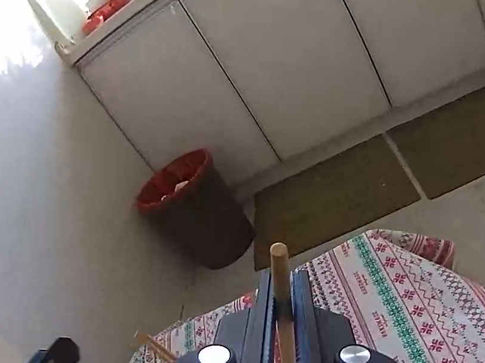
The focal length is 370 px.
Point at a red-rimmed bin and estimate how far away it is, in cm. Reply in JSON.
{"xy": [186, 199], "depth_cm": 96.5}
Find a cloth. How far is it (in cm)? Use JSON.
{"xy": [399, 293], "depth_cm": 44.9}
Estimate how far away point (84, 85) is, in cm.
101.7
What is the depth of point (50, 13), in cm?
90.5
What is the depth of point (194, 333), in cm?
56.2
